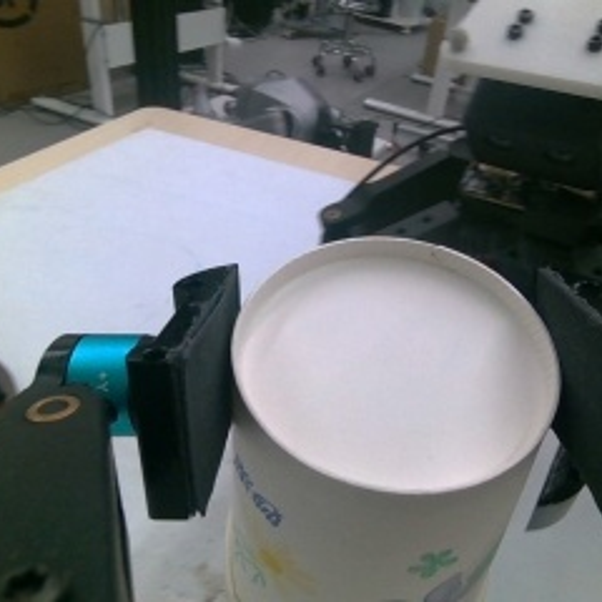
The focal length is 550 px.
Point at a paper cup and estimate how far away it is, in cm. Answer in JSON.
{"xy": [397, 359], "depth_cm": 8.9}
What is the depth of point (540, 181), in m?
0.176
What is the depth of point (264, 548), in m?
0.092
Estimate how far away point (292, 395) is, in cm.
8.3
